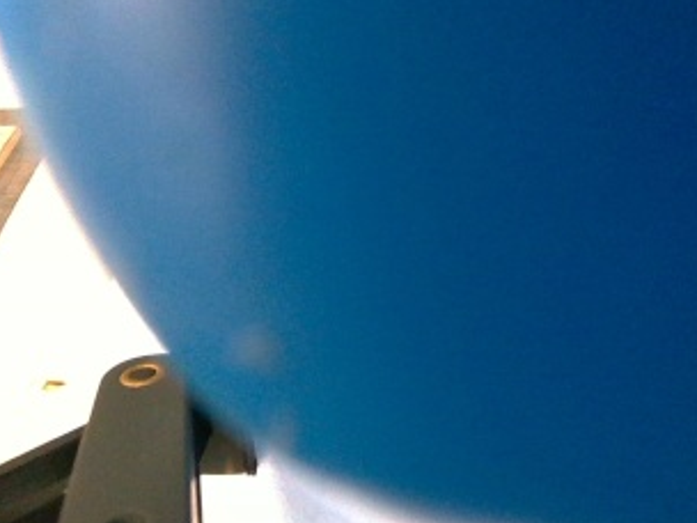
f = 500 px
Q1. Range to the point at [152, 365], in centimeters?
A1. 8.4 cm

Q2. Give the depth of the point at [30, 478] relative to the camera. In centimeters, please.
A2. 7.1 cm

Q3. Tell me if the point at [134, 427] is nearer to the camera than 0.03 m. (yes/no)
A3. no

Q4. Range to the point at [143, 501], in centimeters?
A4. 5.9 cm

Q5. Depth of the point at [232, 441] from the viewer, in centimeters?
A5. 8.1 cm

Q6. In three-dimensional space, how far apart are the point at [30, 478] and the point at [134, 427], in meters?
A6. 0.017 m

